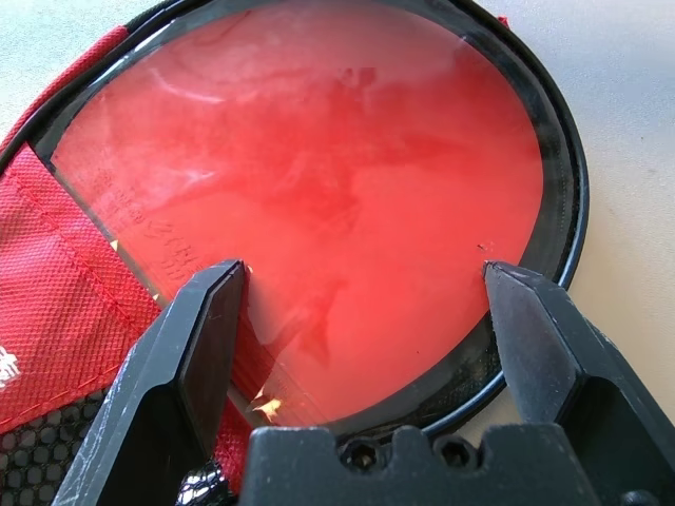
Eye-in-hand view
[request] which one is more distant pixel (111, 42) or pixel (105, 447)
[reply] pixel (111, 42)
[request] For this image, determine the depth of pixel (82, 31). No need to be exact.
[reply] 0.17 m
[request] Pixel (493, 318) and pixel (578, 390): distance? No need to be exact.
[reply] 0.04 m
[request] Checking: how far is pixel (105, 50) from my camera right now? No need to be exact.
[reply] 0.15 m
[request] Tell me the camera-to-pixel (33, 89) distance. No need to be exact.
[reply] 0.15 m
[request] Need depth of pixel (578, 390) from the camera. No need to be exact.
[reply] 0.07 m
